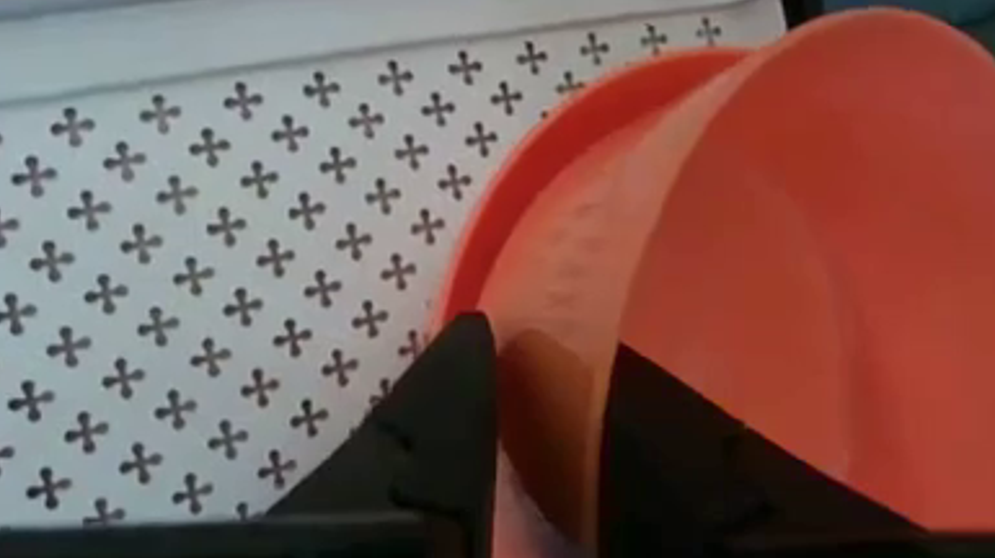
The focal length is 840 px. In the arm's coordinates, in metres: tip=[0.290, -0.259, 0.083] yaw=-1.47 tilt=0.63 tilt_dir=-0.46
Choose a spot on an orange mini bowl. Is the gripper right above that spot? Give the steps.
Orange mini bowl: pixel (843, 331)
Where the gripper would land: (393, 357)
Gap right in the image ≈ 0.067 m
Gap up in the image ≈ 0.004 m
Image right, in the arm's axes = (cos(yaw), sin(yaw)) = (cos(-1.47), sin(-1.47)) = (0.101, -0.995)
Image up, in the arm's axes = (-sin(yaw), cos(yaw)) = (0.995, 0.101)
Move = gap right * image right + gap up * image up = 0.067 * (0.101, -0.995) + 0.004 * (0.995, 0.101) = (0.011, -0.066) m
New position = tip + move = (0.290, -0.259) + (0.011, -0.066) = (0.301, -0.325) m
Distance to move = sqrt(0.011^2 + (-0.066)^2) = 0.067 m
Lined up (within 0.02 m)? 0.067 >= 0.02, so no
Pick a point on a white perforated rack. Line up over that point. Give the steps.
White perforated rack: pixel (19, 257)
Where the gripper would land: (393, 357)
Gap right in the image ≈ -0.071 m
Gap up in the image ≈ 0.018 m
Image right, in the arm's axes = (cos(yaw), sin(yaw)) = (cos(-1.47), sin(-1.47)) = (0.101, -0.995)
Image up, in the arm's axes = (-sin(yaw), cos(yaw)) = (0.995, 0.101)
Move = gap right * image right + gap up * image up = -0.071 * (0.101, -0.995) + 0.018 * (0.995, 0.101) = (0.011, 0.072) m
New position = tip + move = (0.290, -0.259) + (0.011, 0.072) = (0.301, -0.187) m
Distance to move = sqrt(0.011^2 + 0.072^2) = 0.073 m
Lined up before moving (within 0.02 m)? 0.073 >= 0.02, so no
